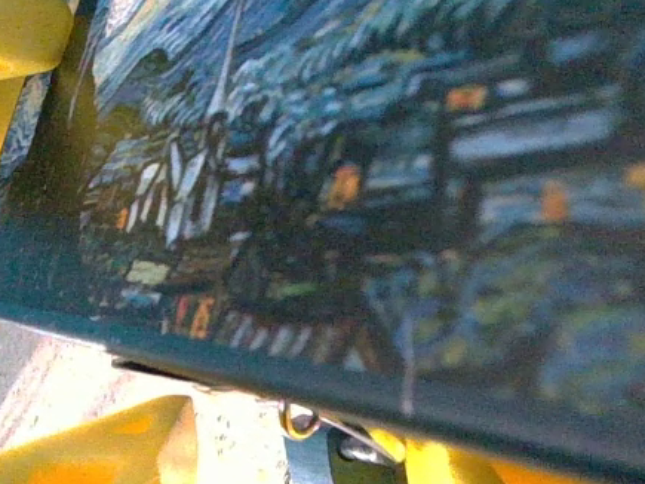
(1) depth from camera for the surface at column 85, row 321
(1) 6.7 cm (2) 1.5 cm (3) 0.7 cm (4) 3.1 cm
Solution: 1
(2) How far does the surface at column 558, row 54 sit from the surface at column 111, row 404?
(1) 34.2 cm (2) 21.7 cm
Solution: 2
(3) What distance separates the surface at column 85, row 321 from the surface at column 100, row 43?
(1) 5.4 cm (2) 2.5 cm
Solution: 1
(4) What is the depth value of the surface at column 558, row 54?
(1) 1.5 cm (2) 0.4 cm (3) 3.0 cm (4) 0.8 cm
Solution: 3
